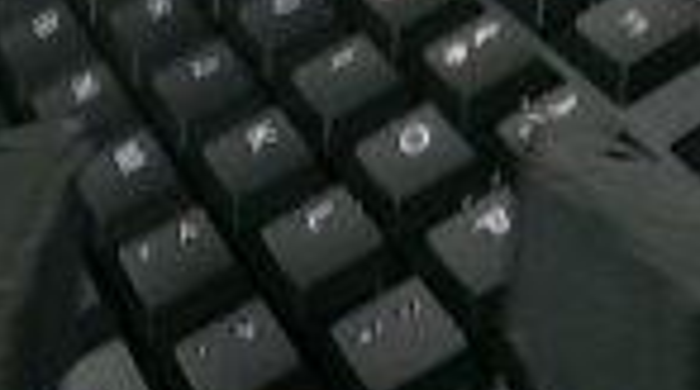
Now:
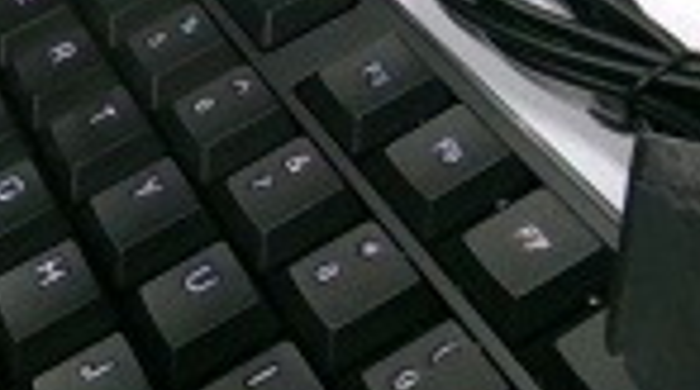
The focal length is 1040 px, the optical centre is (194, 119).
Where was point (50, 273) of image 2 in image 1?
[157, 7]
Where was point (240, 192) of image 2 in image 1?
out of view
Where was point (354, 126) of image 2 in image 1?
out of view
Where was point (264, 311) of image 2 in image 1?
[338, 21]
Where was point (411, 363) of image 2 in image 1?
[461, 43]
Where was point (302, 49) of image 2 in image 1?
out of view
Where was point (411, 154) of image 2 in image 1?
out of view
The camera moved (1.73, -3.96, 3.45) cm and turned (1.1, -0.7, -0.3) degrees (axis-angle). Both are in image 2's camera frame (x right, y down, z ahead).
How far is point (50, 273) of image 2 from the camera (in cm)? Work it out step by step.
Same point in image 1: (157, 7)
Lens distortion: small
With the camera's turn undone = (157, 7) rotated by (-1.1, 0.7, 0.3) degrees = (170, 27)
Disparity in y = 27 - 273 = -246 px
Pixels from centre = 27 - 119 = -92 px
Depth = (focal length * move down - pixels from centre * move ahead) / disparity = (1040 * (-3.96) - (-92) * 3.45) / (-246) = (-4118.4 - (-317.4)) / (-246) = -3801 / (-246) = 15.5 cm
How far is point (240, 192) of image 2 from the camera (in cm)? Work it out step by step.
Same point in image 1: out of view, so can't triangulate
Estimated depth: about 15.4 cm
